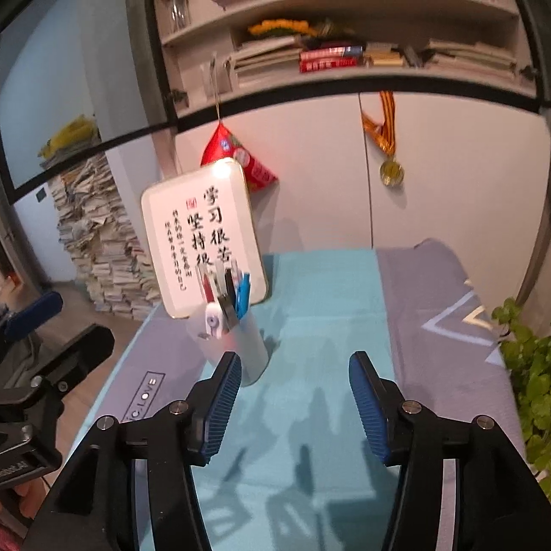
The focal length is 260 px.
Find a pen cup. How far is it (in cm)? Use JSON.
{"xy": [245, 341], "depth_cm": 27.7}
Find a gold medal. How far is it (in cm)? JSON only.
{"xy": [391, 171], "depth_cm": 54.3}
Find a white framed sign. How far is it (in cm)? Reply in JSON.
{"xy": [196, 215], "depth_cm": 39.3}
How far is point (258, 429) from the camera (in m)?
0.259
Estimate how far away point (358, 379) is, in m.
0.102
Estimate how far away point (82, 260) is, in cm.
116.9
